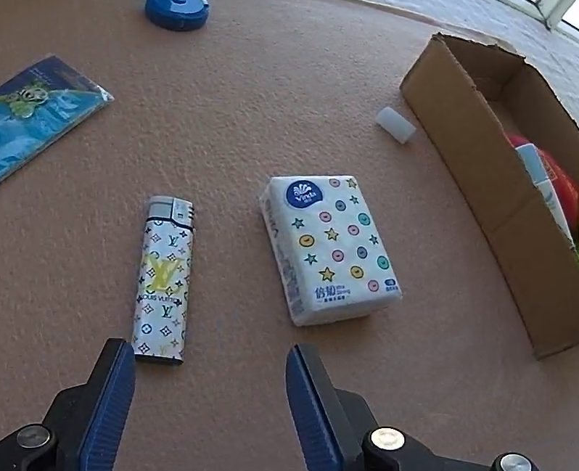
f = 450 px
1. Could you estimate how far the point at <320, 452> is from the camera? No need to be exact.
Approx. 8 centimetres.
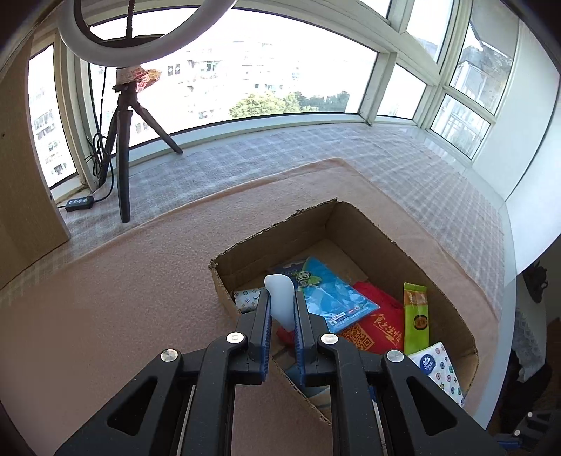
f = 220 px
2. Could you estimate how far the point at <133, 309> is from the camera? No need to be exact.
Approx. 18 centimetres.
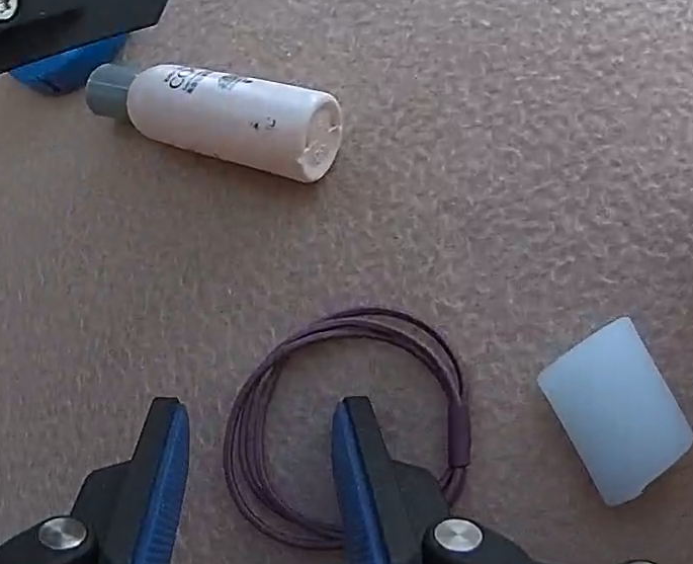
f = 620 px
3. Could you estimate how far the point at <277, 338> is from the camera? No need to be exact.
Approx. 14 centimetres.
